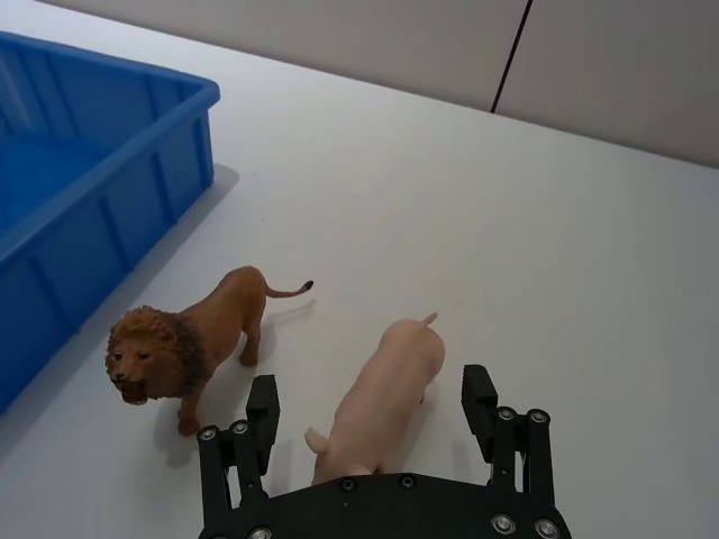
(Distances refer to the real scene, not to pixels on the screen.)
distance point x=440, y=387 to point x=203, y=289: 15 cm
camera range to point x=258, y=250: 29 cm
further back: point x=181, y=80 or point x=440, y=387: point x=181, y=80
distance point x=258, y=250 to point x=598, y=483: 22 cm
